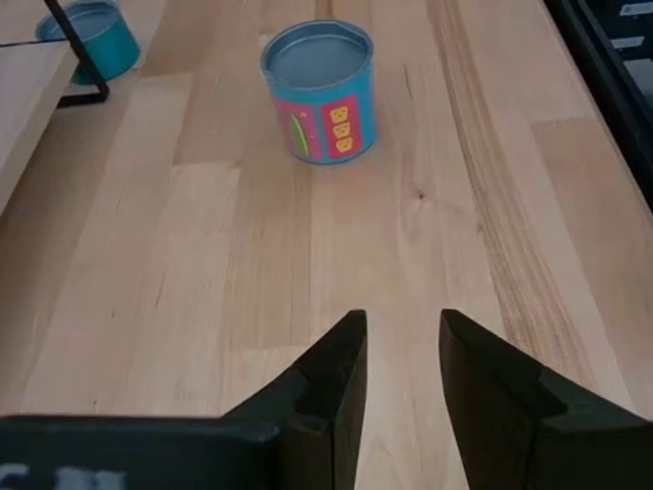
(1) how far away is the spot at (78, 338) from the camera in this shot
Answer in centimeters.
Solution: 24 cm
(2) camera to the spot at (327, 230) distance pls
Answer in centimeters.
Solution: 25 cm
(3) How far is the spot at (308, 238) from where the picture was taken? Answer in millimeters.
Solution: 252 mm
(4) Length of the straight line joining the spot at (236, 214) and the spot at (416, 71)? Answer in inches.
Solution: 7 in
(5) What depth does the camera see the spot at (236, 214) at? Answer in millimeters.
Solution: 269 mm
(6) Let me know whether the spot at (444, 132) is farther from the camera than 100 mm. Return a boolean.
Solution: True
